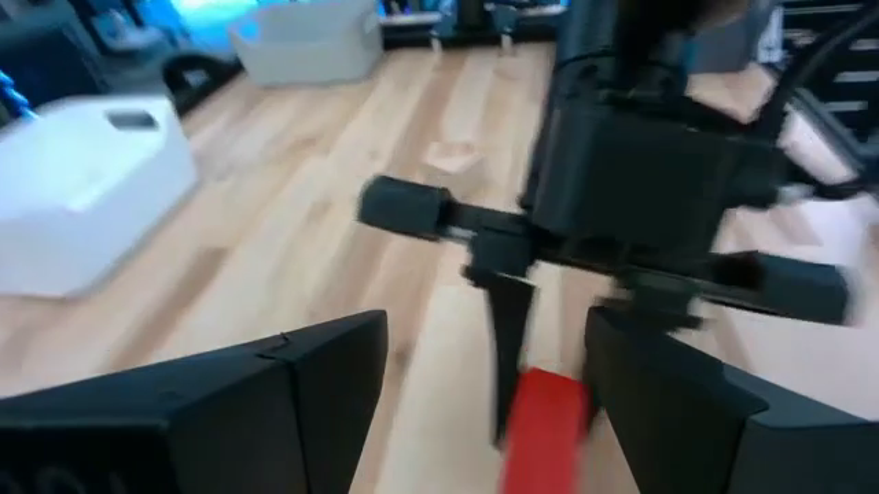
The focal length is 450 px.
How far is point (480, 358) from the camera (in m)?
0.271
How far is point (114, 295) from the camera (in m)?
0.350
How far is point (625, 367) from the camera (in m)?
0.085
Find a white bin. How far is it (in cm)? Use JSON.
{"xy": [96, 158], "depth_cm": 47.5}
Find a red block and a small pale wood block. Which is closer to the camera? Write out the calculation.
Red block: pixel (547, 413), depth ≈ 17.0 cm
Small pale wood block: pixel (453, 158), depth ≈ 39.2 cm
Depths: 17.0 < 39.2
Closer: red block
